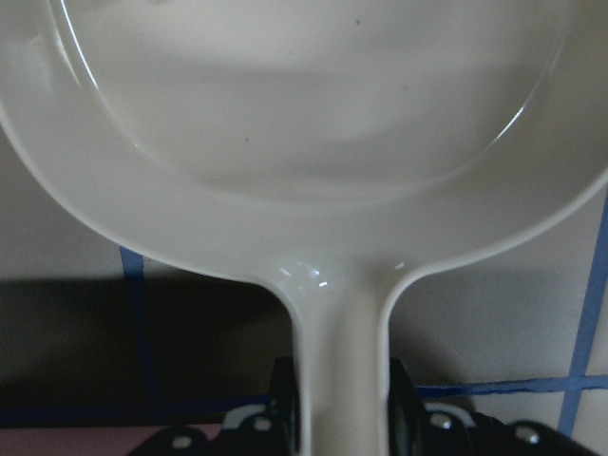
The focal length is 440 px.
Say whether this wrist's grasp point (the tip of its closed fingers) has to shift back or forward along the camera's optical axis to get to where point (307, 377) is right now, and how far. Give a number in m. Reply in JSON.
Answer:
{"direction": "back", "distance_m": 0.027}

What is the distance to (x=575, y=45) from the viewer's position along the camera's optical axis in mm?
165

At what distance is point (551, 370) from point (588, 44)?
17.4cm

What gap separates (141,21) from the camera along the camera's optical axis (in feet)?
0.542

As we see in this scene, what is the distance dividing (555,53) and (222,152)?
0.454ft

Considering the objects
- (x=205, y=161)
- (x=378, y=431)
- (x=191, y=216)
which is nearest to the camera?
(x=378, y=431)

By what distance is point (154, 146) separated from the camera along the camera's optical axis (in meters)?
0.182

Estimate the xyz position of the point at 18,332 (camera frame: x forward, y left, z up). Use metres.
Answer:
(0.225, 0.147, -0.054)

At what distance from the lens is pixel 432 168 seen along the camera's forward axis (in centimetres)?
18.9

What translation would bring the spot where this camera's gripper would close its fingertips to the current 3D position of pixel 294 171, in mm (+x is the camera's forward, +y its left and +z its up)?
(31, 17, 82)

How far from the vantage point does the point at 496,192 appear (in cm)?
16.2

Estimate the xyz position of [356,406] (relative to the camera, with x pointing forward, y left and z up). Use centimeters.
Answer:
(13.3, -1.5, -5.4)

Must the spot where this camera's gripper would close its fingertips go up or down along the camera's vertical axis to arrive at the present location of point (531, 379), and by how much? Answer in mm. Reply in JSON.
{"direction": "down", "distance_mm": 28}

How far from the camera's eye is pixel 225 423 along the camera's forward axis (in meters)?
0.115

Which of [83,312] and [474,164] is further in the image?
[83,312]

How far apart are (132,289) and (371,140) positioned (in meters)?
0.136

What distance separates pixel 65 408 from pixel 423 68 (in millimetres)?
250

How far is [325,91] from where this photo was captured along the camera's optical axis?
0.597ft

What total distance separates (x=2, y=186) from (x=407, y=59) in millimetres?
188

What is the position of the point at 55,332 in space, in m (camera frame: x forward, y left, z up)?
(0.225, 0.128, -0.053)

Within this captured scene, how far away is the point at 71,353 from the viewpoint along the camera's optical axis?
0.754 ft

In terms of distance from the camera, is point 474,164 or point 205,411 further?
point 205,411

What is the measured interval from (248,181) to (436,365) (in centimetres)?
14.5

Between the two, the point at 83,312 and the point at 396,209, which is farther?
the point at 83,312

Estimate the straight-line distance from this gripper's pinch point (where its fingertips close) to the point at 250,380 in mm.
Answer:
93

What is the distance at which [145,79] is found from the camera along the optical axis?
0.573 ft

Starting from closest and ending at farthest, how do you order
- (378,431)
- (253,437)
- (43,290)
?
(253,437) < (378,431) < (43,290)
